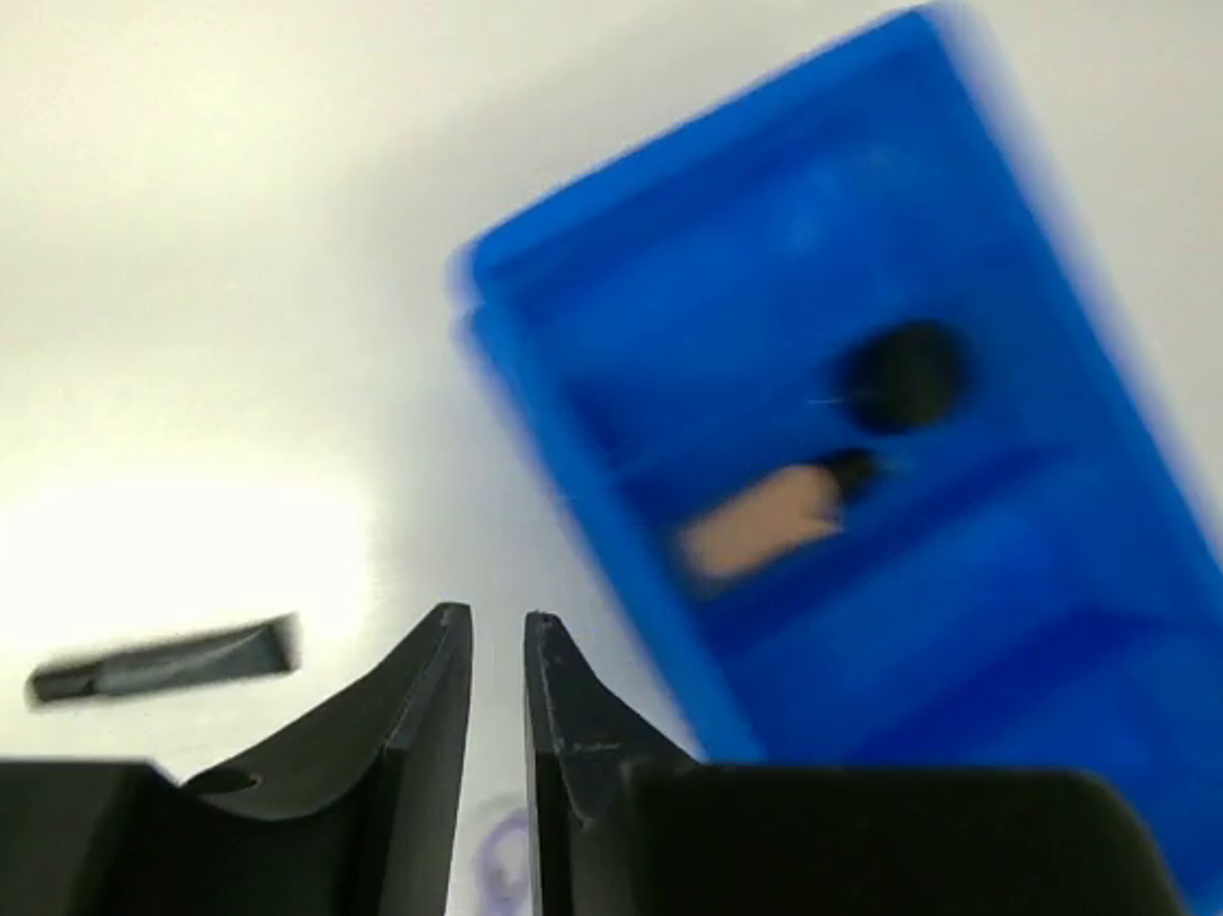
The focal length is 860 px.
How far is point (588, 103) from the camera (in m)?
0.359
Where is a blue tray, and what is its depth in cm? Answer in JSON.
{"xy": [1013, 608], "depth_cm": 38.3}
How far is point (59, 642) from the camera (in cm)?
33.7
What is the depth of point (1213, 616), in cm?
31.7
